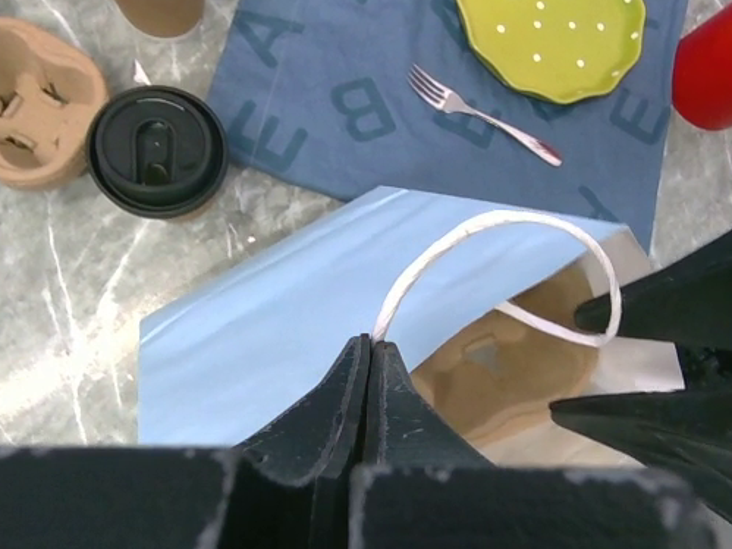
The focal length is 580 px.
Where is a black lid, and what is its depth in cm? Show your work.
Pixel: (157, 147)
Endpoints: (157, 87), (157, 217)
Size in the image = 217 - 87 = 130 px
Real size ≈ 8.5 cm
Distance from the camera = focal length · real size / size in the image = 580 · 8.5 / 130 = 37.9 cm
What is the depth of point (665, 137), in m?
0.576
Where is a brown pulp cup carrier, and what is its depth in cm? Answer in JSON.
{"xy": [16, 96], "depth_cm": 42.5}
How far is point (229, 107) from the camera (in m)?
0.469
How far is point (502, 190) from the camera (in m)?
0.522
